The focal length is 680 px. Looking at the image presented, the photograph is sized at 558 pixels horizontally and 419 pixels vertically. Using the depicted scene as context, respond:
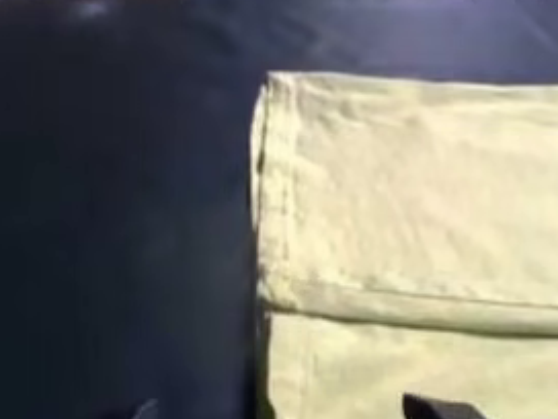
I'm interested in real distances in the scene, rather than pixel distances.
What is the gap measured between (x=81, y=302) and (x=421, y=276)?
0.550 ft

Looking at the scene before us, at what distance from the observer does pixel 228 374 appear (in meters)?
0.29

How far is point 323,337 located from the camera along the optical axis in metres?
0.30

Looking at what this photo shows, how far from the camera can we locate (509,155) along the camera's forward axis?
0.41m

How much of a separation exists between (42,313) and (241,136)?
187mm

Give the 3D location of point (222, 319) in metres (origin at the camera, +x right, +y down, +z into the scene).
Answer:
(-0.027, 0.052, 0.318)

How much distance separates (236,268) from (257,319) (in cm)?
4.0

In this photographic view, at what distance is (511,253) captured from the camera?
343 mm

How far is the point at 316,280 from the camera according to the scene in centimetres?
32.4

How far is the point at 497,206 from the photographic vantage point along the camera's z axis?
375 mm

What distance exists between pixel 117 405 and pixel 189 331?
0.165 feet

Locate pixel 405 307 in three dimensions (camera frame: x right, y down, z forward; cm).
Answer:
(5.8, 4.5, 31.1)

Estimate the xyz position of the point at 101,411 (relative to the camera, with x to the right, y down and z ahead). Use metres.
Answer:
(-0.074, 0.084, 0.274)

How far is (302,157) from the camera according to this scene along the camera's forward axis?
41.7cm

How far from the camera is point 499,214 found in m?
0.37

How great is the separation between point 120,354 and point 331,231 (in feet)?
0.42

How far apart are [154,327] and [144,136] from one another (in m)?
0.18

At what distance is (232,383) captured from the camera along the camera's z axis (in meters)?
0.29
